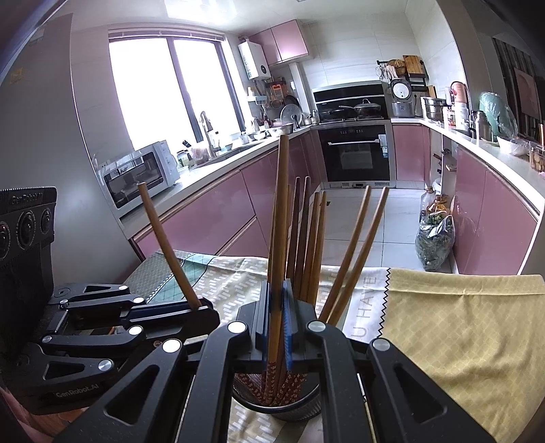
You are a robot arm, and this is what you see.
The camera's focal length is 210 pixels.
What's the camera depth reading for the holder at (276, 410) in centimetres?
In camera coordinates, the holder at (276, 410) has a depth of 10.3 centimeters.
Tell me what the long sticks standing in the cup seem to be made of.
They seem to be made of wood.
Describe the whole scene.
A black gripper reaches over a table where a dark cup holds several wooden sticks, with one stick held apart from the rest. Behind it is a kitchen with glossy mauve cabinets, pale countertops, an oven and a microwave. Daylight comes in through a large window on the left.
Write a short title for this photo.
Robot gripper in a kitchen
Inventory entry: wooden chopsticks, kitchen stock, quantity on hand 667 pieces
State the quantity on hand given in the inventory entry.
The quantity on hand is 667 pieces.
